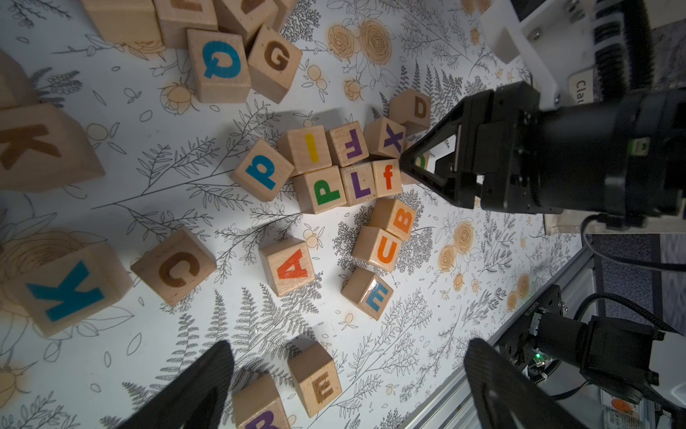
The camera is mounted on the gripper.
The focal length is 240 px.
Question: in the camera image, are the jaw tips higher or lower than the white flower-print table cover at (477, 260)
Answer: Lower.

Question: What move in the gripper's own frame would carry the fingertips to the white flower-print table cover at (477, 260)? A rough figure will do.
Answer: 181 millimeters to the right, 117 millimeters down, 207 millimeters forward.

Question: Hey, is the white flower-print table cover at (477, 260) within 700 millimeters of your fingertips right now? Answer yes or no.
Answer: Yes.

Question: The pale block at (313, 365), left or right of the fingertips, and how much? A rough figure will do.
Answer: 26 millimeters to the left.

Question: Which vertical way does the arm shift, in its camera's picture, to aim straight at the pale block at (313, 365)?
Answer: Down.

